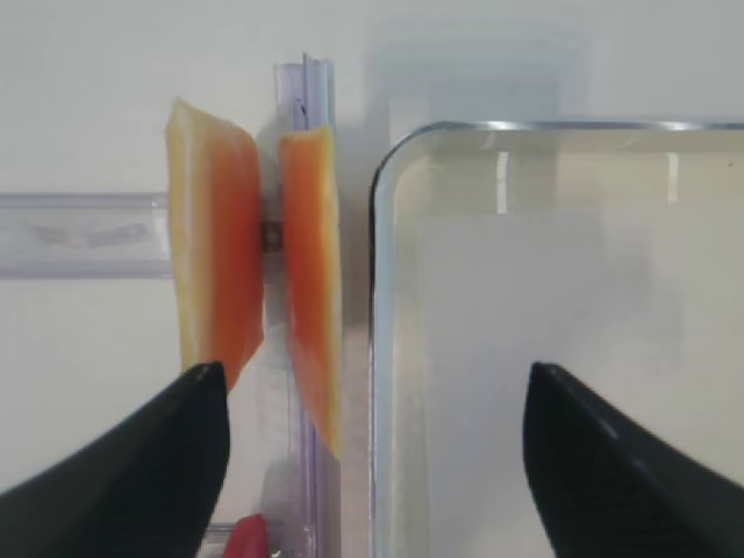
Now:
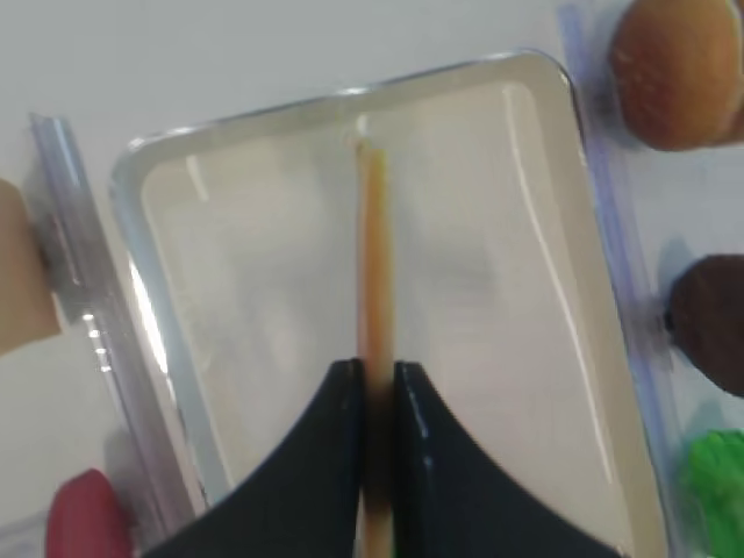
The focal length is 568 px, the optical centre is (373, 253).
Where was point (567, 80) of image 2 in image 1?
out of view
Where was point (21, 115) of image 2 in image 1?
[282, 45]
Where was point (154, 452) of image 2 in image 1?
[320, 494]
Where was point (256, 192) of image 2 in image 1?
[537, 218]
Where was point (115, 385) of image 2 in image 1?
[299, 405]
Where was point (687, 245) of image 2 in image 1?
out of view
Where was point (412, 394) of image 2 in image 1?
on the gripper
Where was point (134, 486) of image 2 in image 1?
[287, 524]
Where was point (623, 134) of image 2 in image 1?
out of view
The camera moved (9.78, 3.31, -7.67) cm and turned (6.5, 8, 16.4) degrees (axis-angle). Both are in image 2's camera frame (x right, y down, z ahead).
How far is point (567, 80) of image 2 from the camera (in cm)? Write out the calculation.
In image 1: out of view, so can't triangulate
Depth by eye ≈ 34.0 cm
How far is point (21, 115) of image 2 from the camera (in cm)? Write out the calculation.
In image 1: (282, 45)
Lens distortion: small
With the camera's turn undone = (282, 45) rotated by (-6.5, -8, -16.4) degrees = (156, 153)
Shift in x = 156 − 21 = 135 px
Pixels from centre = 156 − 373 = -217 px
Depth = (focal length × move right − pixels from centre × move ahead) / shift = (568 × 9.78 − (-217) × (-7.67)) / 135 = (5555.04 − 1664.39) / 135 = 3890.65 / 135 = 28.8 cm
